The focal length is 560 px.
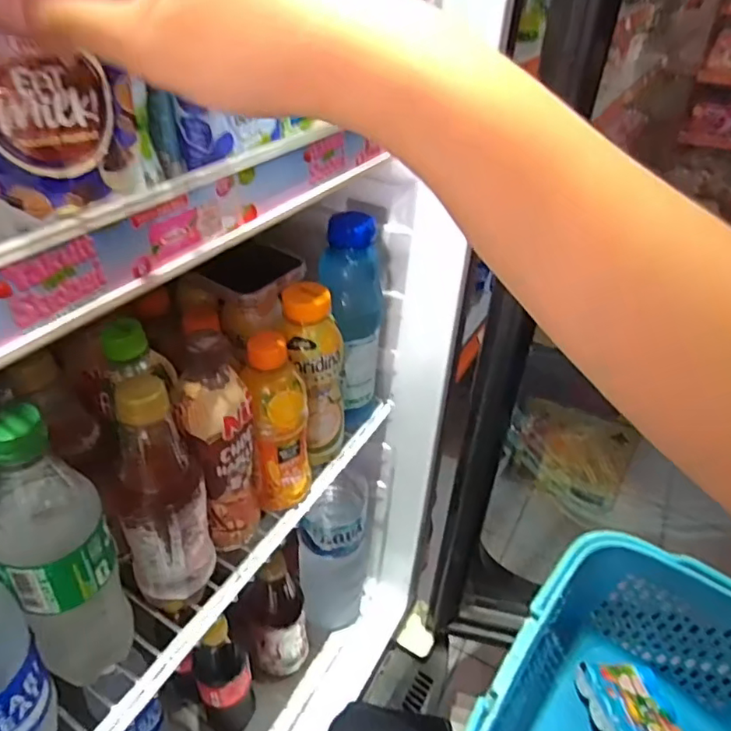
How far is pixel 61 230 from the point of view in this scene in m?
0.202

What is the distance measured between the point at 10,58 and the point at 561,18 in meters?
0.319

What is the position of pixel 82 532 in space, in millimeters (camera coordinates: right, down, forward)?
(-157, 92, 303)

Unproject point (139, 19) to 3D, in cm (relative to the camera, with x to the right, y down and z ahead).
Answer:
(-6.2, -9.6, 14.9)

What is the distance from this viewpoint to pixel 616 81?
7.376 feet

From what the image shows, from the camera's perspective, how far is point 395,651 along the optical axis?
0.835 meters

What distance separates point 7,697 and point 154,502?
0.398ft

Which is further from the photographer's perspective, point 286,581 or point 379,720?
point 286,581

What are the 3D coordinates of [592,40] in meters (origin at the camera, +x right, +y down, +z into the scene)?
(0.143, -0.206, 0.359)

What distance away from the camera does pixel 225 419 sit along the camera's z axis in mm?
384

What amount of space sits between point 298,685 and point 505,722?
26.2 cm

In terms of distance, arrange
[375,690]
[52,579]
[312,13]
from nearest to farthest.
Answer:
[312,13] < [52,579] < [375,690]

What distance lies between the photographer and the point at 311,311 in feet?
1.451

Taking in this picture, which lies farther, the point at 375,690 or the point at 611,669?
the point at 375,690

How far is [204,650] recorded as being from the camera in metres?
0.600

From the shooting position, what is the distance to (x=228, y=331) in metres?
0.483

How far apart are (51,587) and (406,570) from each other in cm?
56.0

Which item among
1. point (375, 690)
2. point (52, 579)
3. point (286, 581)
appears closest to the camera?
point (52, 579)

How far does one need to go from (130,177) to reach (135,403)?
5.10 inches

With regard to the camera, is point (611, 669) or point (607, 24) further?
point (611, 669)

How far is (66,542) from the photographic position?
0.297 m

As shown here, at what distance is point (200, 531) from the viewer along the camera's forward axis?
0.388m

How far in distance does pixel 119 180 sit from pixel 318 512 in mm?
496
